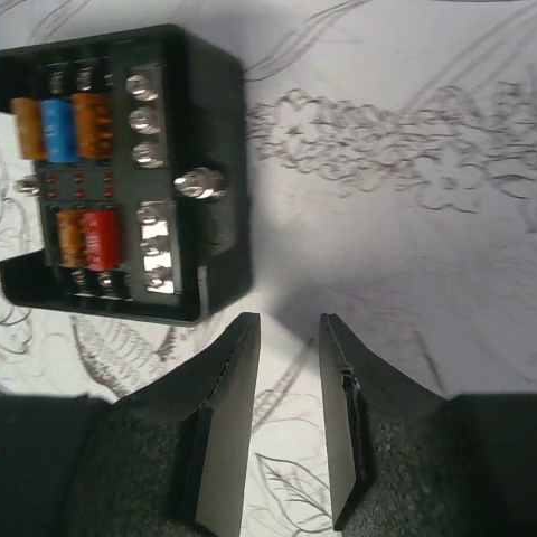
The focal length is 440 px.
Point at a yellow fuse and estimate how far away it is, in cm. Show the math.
Pixel: (27, 109)
Edge pixels: (24, 98), (32, 158)
Apparent size = sqrt((32 - 24)^2 + (158 - 98)^2) = 61 px
Physical size ≈ 1.9 cm
Distance from the camera = focal length * physical size / apparent size = 440 * 1.9 / 61 = 13.7 cm
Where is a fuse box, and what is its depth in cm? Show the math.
Pixel: (129, 118)
Edge pixels: (99, 36), (142, 319)
Apparent size = sqrt((142 - 99)^2 + (319 - 36)^2) = 286 px
Physical size ≈ 8.6 cm
Distance from the camera = focal length * physical size / apparent size = 440 * 8.6 / 286 = 13.2 cm
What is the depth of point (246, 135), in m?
0.150
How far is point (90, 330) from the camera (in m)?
0.194
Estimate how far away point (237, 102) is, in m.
0.143
